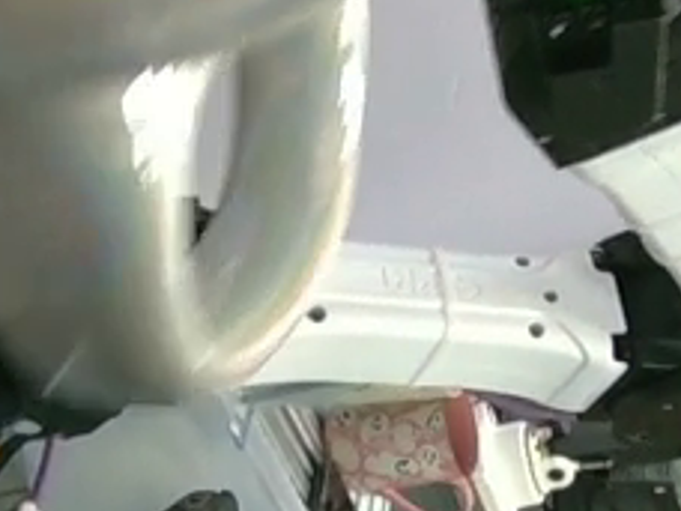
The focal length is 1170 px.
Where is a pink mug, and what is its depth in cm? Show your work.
Position in the image: (392, 449)
Edge pixels: (338, 471), (474, 458)
Apparent size = √((474 − 338)² + (471 − 458)²) = 137 px
Physical size ≈ 12.3 cm
Depth = focal length × physical size ÷ apparent size = 1170 × 12.3 ÷ 137 = 105.0 cm
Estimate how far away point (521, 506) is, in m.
1.538
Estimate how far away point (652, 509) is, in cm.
523.1
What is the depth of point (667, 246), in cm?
43.8
